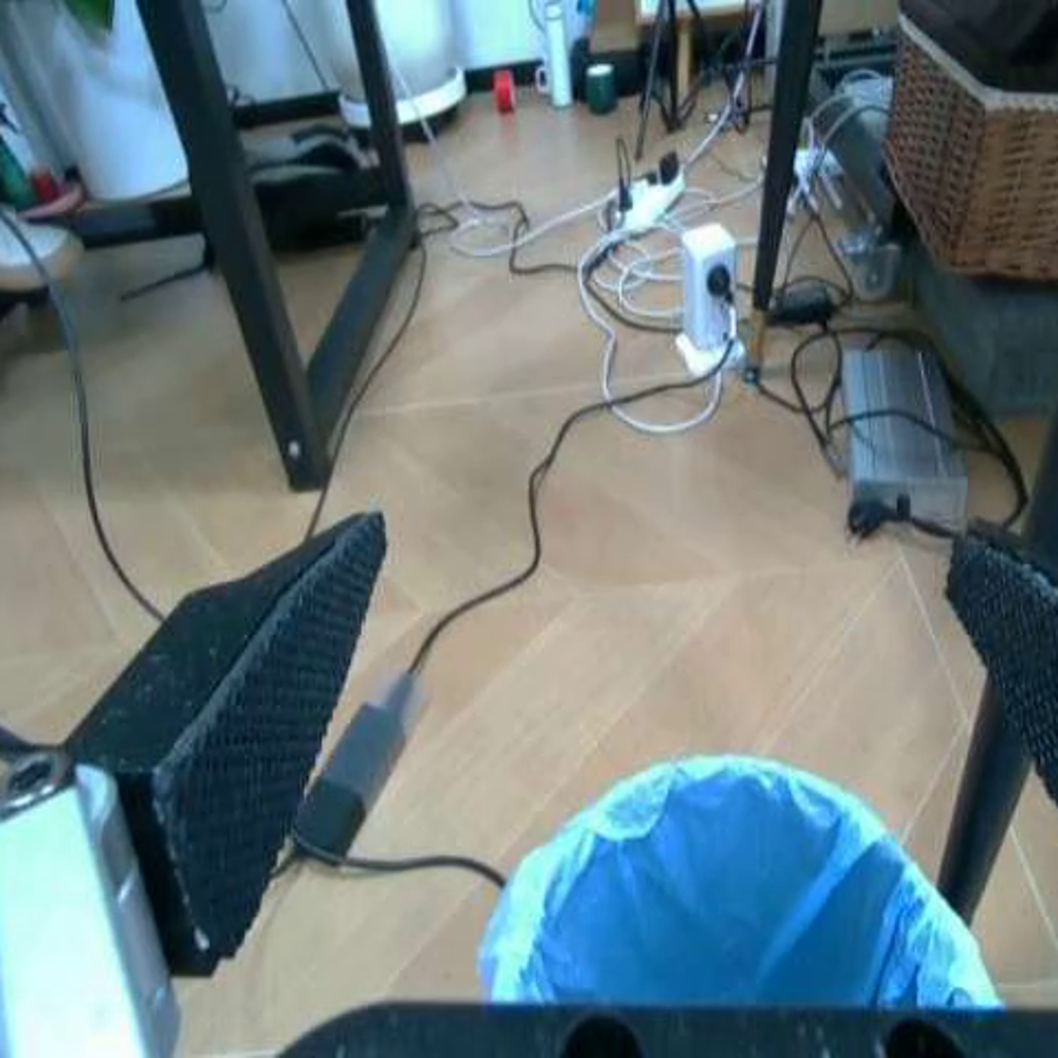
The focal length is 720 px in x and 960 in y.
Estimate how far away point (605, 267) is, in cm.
149.4
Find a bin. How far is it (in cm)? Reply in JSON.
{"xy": [739, 909], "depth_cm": 47.0}
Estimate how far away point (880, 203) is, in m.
1.255
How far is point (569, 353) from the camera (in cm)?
128.6
